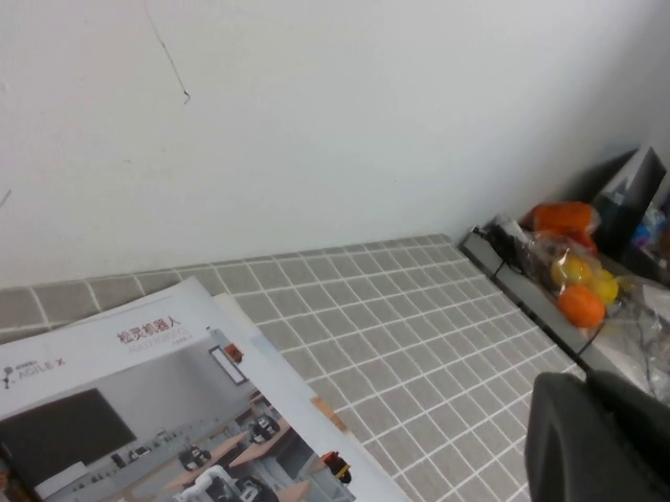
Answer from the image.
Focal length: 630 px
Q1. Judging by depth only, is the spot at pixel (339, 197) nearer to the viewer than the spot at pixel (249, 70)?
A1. No

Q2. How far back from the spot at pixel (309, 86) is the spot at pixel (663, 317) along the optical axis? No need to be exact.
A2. About 62 cm

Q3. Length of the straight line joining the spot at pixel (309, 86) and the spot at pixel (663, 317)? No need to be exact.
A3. About 92 cm

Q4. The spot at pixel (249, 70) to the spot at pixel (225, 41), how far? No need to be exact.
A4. About 4 cm

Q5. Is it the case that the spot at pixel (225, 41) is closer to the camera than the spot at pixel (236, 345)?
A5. Yes

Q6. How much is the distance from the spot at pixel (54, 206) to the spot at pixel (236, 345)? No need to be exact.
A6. About 20 cm

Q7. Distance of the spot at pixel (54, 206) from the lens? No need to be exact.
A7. About 48 cm

